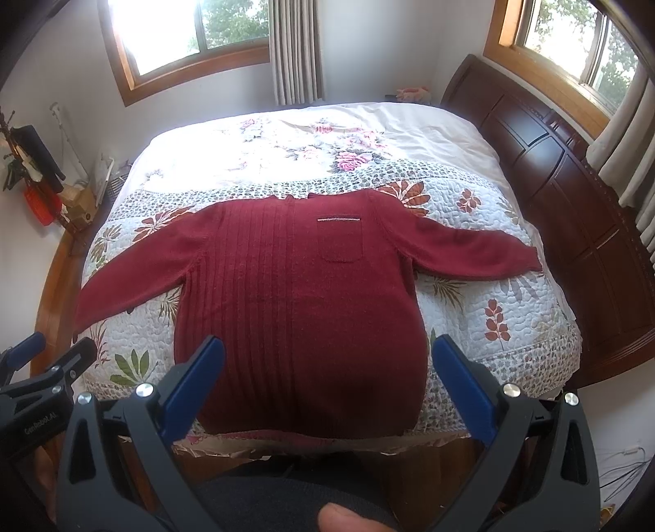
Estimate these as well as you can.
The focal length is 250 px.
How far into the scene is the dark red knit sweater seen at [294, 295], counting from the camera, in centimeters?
42.2 cm.

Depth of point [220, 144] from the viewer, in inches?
42.3 in.

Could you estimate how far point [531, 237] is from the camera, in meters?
0.744 m.

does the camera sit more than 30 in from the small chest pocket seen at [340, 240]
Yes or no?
No.

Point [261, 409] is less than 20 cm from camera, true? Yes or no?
No.

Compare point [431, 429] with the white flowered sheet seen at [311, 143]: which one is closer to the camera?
Point [431, 429].

